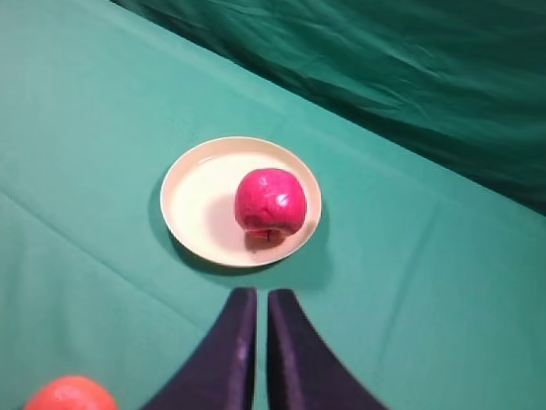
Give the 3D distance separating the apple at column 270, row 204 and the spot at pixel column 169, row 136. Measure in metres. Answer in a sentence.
The real-world distance between the apple at column 270, row 204 and the spot at pixel column 169, row 136 is approximately 0.209 metres.

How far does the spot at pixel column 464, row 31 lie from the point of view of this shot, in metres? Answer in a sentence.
The camera's distance to the spot at pixel column 464, row 31 comes out to 0.527 metres.

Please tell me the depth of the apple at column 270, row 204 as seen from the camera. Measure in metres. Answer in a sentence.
Along the camera's viewing axis, the apple at column 270, row 204 is 0.476 metres out.

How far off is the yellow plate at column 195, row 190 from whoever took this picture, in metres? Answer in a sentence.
The yellow plate at column 195, row 190 appears at a camera distance of 0.563 metres.

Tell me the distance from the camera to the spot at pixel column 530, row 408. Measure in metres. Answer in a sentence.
The distance between the lens and the spot at pixel column 530, row 408 is 0.479 metres.

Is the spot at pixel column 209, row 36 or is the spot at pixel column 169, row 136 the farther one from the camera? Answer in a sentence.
Between the spot at pixel column 209, row 36 and the spot at pixel column 169, row 136, the more distant from the lens is the spot at pixel column 209, row 36.

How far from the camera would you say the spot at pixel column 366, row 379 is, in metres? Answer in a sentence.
The depth of the spot at pixel column 366, row 379 is 0.473 metres.

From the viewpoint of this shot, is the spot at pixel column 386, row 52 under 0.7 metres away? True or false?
True.

